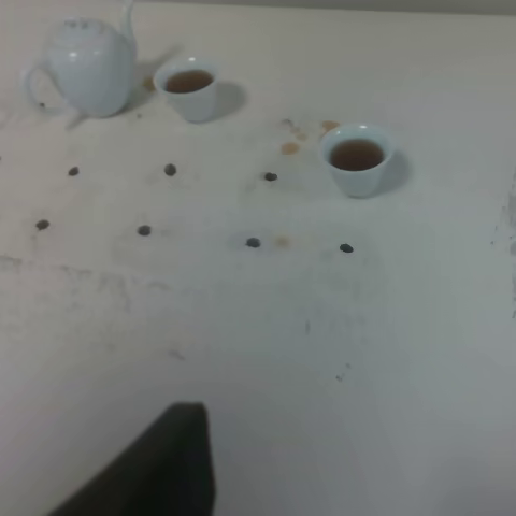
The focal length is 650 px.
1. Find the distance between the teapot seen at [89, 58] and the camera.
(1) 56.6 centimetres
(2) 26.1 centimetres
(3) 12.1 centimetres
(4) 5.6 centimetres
1
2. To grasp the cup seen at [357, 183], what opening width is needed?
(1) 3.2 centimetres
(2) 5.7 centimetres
2
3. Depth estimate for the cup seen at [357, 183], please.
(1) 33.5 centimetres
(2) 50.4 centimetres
2
